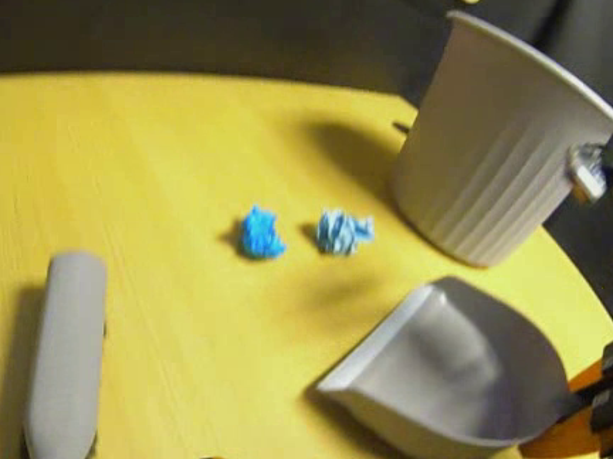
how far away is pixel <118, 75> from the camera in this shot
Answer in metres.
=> 0.516
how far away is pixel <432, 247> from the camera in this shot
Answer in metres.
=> 0.490
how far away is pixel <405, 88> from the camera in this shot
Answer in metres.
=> 0.839
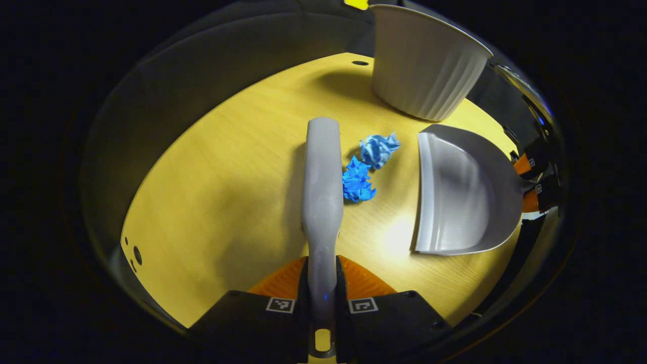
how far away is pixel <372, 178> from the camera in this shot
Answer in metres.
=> 0.193
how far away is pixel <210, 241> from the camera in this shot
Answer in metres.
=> 0.160
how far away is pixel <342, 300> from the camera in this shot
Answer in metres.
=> 0.075
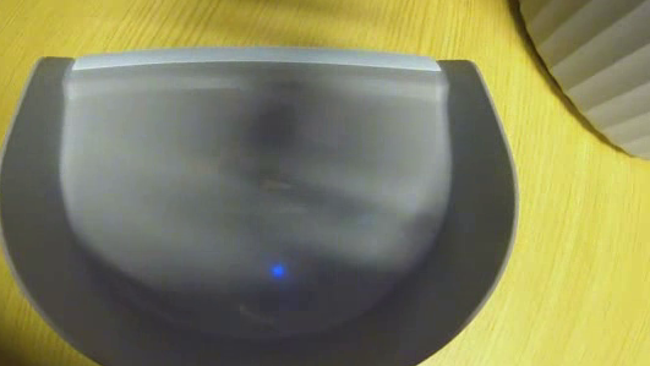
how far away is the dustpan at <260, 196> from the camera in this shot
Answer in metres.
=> 0.157
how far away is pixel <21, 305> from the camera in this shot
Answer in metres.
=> 0.149
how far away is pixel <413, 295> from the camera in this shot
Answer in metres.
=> 0.148
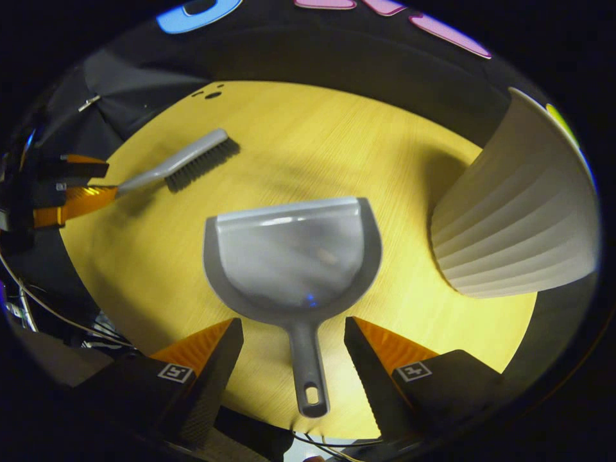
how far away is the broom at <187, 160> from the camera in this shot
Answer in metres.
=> 0.248
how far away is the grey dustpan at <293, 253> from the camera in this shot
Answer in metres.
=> 0.236
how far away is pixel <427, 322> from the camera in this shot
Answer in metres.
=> 0.198
